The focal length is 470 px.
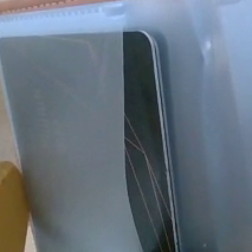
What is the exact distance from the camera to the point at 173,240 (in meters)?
0.097

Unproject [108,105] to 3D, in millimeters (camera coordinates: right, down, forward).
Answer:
(-4, -4, 101)

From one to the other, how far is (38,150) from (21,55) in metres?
0.026

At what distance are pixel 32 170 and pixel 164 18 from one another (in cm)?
6.7

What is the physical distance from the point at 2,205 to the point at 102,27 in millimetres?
54

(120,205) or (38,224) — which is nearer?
(120,205)

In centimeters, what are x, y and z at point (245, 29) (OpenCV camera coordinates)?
(1.9, -1.6, 7.3)

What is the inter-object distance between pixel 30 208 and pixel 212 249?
0.066 m

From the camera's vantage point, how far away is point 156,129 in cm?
9.2

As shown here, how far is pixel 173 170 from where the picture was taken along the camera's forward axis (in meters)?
0.094

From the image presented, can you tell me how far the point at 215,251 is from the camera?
0.300ft

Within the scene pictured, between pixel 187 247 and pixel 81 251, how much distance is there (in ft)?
0.124

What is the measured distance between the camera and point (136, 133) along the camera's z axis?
3.83 inches

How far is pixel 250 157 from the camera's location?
79 mm

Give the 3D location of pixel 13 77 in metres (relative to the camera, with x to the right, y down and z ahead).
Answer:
(-0.030, -0.013, 0.128)

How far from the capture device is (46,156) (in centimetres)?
12.6

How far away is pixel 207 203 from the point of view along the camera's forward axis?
90 millimetres

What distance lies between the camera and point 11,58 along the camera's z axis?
0.127 meters

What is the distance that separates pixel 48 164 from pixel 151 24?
5.5 cm
